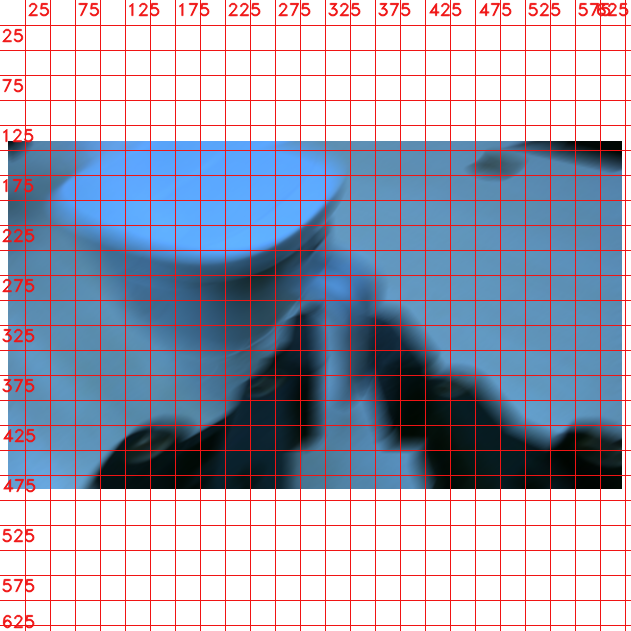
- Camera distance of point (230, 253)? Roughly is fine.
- approximately 3 in
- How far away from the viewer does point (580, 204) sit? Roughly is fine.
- approximately 12 in
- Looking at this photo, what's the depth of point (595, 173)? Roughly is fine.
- approximately 14 in
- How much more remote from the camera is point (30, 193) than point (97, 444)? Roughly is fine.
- approximately 6 in
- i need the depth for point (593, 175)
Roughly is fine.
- approximately 14 in
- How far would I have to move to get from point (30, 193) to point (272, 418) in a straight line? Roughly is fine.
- approximately 16 in
